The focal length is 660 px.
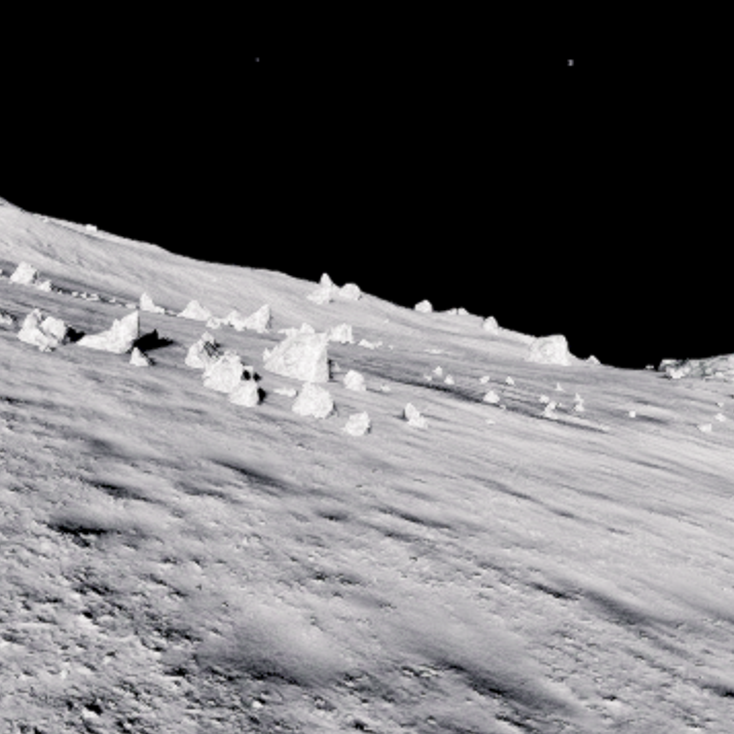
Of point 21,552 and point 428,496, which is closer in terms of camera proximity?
point 21,552

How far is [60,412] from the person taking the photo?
352 inches

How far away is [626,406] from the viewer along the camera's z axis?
24.1 m

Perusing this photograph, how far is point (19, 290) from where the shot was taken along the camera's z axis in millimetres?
24372

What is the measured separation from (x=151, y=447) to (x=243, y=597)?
3584mm

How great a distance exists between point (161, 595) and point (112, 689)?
1136mm

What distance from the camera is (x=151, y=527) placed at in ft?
20.2

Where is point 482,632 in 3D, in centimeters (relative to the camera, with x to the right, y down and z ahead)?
(92, 213, 598)

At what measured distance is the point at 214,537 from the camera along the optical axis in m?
6.32

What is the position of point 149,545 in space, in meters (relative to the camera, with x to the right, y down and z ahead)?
(-1.87, 1.48, 5.80)

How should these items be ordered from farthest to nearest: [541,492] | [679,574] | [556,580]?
1. [541,492]
2. [679,574]
3. [556,580]

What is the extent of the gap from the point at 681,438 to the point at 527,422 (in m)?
6.08

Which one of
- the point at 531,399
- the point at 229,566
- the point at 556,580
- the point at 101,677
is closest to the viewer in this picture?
the point at 101,677

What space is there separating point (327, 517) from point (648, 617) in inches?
132

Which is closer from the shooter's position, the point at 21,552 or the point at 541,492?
the point at 21,552

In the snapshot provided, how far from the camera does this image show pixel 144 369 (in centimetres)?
1309

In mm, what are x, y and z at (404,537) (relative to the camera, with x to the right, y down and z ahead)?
(369, 1789, 7612)

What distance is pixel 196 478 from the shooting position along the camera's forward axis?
25.4ft

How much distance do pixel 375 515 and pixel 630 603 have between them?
2775mm

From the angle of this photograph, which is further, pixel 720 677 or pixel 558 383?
pixel 558 383

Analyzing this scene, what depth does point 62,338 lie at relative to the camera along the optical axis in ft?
45.4

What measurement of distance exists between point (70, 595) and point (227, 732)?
1582mm

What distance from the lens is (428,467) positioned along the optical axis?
10889 millimetres
